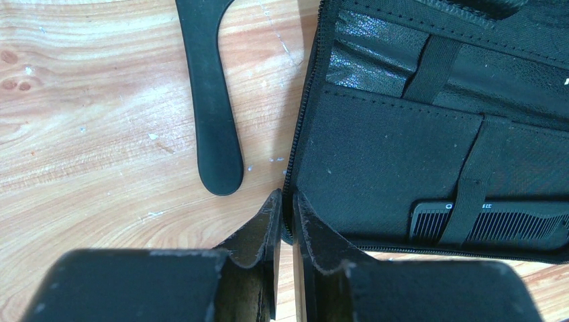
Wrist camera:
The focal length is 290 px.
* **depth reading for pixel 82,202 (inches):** 5.4
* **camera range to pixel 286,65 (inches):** 5.3
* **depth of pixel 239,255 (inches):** 2.8
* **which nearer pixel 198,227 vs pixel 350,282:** pixel 350,282
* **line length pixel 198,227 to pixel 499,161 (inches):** 6.8
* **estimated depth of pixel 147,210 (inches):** 5.7
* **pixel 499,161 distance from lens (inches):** 6.6
